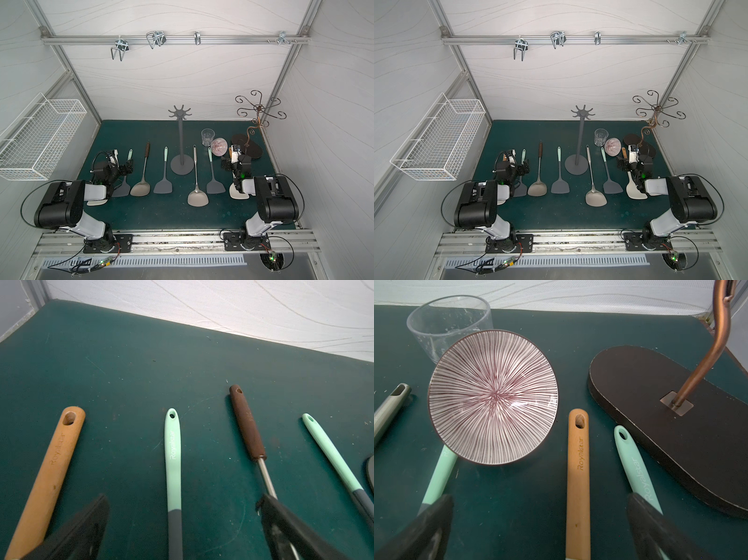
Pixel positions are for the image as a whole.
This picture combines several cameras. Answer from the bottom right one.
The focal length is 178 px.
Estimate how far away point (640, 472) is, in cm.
16.4
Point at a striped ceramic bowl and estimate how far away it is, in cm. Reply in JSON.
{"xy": [493, 397], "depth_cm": 17.7}
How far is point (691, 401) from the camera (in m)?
0.201
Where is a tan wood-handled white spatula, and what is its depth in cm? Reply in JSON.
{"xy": [579, 468], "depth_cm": 16.3}
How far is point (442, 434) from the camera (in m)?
0.149
